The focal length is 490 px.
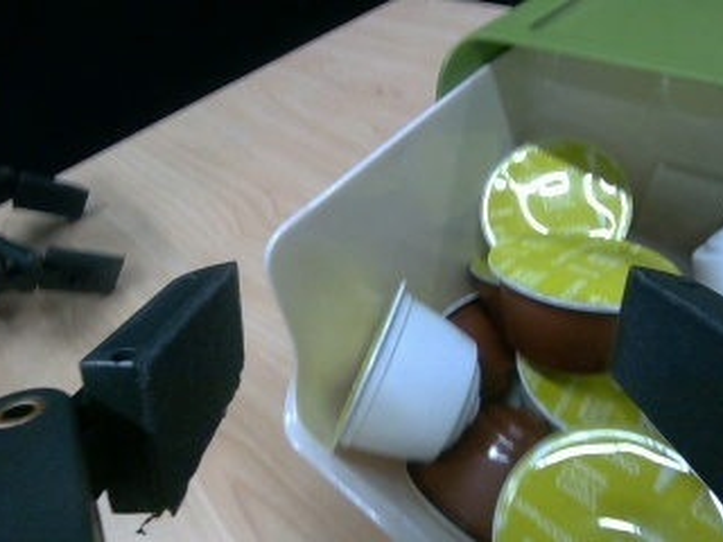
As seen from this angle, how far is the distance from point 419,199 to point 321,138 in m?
0.231

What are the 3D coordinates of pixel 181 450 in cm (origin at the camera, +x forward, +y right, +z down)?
(7.2, -2.6, 2.6)

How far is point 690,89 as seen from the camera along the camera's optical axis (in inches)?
5.70

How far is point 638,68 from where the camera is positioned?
4.86 inches

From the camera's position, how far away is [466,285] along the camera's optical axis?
20.5 centimetres

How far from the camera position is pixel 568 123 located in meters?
0.177

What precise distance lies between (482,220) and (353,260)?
2.44 inches

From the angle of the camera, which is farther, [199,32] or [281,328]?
[199,32]

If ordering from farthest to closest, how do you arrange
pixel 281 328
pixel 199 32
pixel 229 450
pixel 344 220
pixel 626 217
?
pixel 199 32
pixel 281 328
pixel 229 450
pixel 626 217
pixel 344 220

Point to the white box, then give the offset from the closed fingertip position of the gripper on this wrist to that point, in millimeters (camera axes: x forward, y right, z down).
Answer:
(353, 272), offset (42, -15, -6)

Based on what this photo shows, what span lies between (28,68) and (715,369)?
0.660 m

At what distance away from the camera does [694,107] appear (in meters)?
0.148

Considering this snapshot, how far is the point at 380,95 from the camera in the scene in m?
0.409

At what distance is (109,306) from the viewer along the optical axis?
0.283 m

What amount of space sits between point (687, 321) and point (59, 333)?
0.971 ft

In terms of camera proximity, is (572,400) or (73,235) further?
(73,235)

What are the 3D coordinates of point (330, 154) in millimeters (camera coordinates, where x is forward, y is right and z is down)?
(358, -22, -84)

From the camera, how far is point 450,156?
0.164 m
